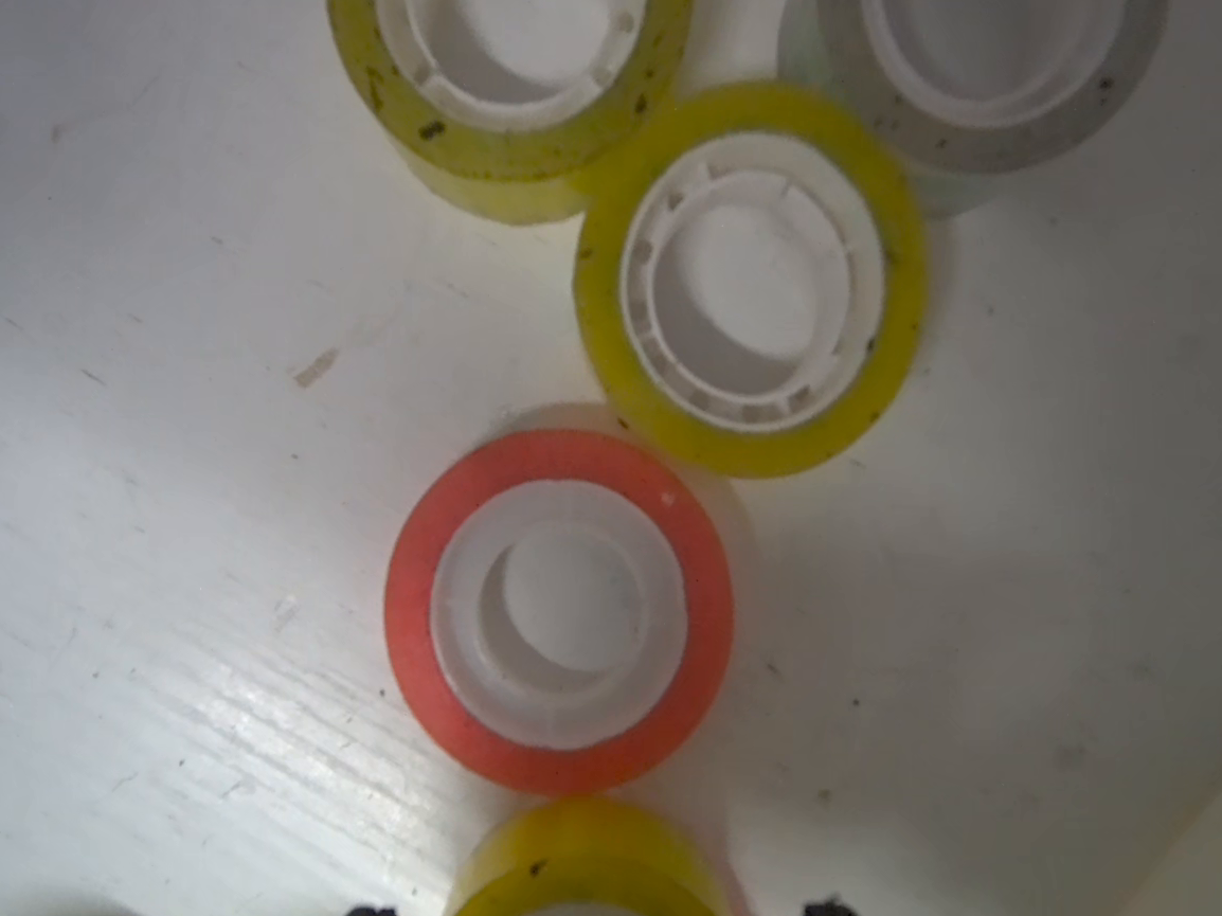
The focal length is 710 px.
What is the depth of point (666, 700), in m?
0.11
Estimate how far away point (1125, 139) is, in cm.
10.8
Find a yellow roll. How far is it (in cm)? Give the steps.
Location: (508, 147)
Endpoints: (343, 65), (679, 65)
Size in pixels = 679 - 343 = 336 px
True size ~ 4.4 cm
Depth = focal length * true size / size in pixels = 710 * 4.4 / 336 = 9.3 cm
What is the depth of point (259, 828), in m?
0.12
